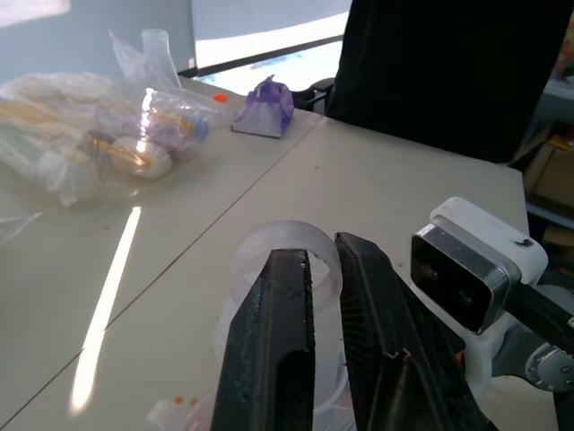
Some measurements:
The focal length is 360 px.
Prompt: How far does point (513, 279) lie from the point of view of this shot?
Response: 5.4 inches

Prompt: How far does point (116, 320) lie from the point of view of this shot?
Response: 13.6 inches

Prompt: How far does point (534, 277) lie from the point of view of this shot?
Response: 5.5 inches

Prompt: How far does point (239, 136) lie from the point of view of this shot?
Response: 26.0 inches

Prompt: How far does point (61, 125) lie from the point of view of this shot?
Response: 19.2 inches

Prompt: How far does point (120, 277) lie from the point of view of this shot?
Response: 15.1 inches

